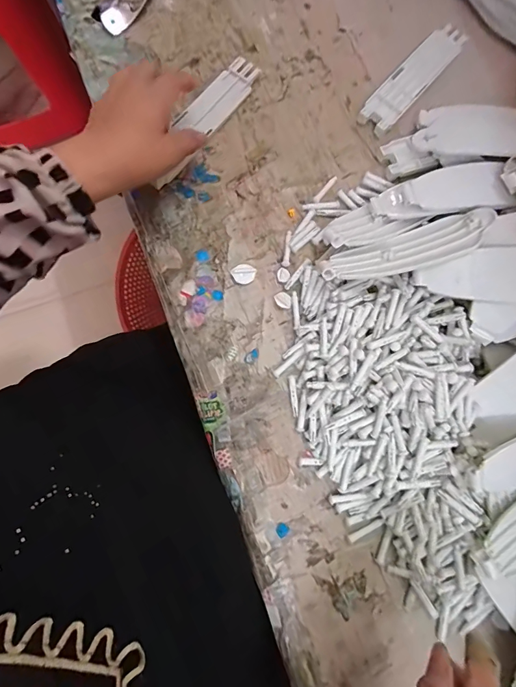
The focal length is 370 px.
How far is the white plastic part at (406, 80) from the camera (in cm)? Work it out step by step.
Edge pixels: (453, 27), (363, 123)
True size: about 14.9 cm
Apparent size = sqrt((453 - 363)^2 + (123 - 27)^2) = 132 px
Depth = focal length * true size / apparent size = 370 * 14.9 / 132 = 41.8 cm
